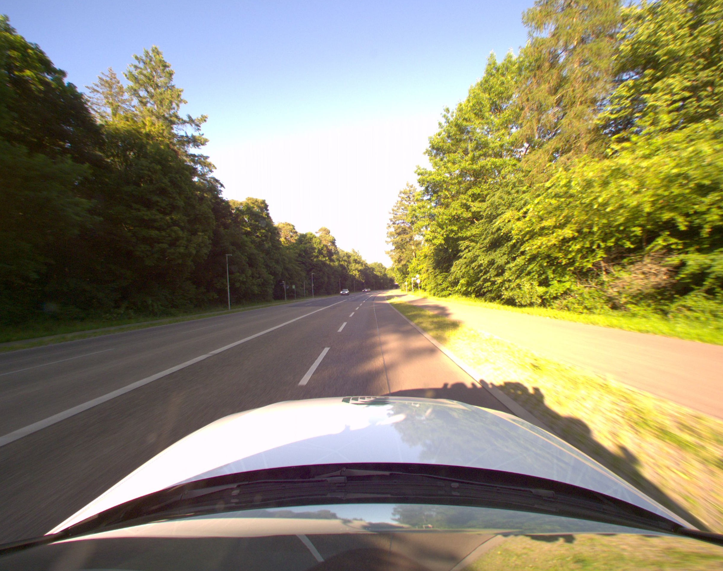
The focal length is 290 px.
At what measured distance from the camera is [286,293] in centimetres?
5827

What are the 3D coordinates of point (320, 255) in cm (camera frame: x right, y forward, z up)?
(-1040, 7354, 759)

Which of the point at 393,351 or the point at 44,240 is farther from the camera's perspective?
the point at 44,240

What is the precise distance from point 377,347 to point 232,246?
2857 cm

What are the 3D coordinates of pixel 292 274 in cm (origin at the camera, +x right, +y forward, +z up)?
(-1450, 6045, 231)

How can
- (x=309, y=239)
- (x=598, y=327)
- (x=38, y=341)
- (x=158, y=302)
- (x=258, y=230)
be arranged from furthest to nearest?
(x=309, y=239) > (x=258, y=230) > (x=158, y=302) > (x=38, y=341) > (x=598, y=327)

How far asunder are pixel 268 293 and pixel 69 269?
23763 mm

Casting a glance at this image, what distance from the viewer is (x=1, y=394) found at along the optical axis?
182 inches

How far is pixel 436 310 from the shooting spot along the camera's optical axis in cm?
1926

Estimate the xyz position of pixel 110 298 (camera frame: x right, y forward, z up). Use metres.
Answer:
(-15.51, 17.84, -0.81)

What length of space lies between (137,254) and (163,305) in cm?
503

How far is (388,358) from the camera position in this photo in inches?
256

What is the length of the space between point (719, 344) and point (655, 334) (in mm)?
1386

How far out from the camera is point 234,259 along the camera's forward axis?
99.3 ft

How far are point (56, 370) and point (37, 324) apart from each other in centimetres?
1218

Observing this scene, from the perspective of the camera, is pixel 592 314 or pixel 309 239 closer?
pixel 592 314

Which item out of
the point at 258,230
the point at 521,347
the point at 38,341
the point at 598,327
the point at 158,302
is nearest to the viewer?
the point at 521,347

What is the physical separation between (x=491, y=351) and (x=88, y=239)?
71.1 feet

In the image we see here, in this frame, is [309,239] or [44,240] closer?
[44,240]

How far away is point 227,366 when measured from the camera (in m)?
6.09

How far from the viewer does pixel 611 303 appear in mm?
11841

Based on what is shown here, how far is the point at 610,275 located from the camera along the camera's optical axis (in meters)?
12.7

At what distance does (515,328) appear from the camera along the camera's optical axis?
998 centimetres
